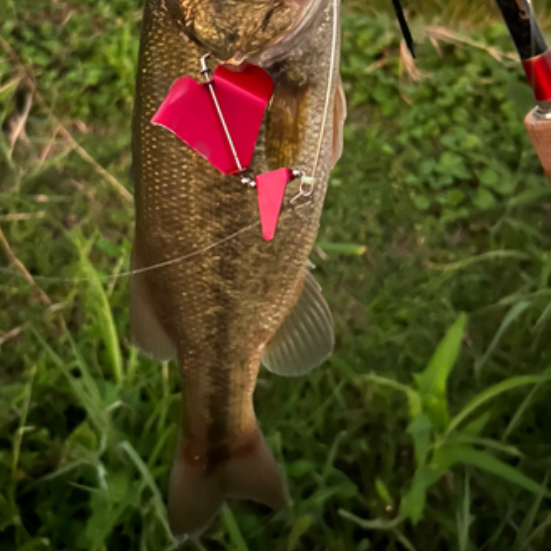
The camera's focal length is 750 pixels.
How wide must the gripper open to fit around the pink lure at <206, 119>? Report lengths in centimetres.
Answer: About 5 centimetres across.
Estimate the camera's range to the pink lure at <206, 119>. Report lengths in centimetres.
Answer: Maybe 29 centimetres.
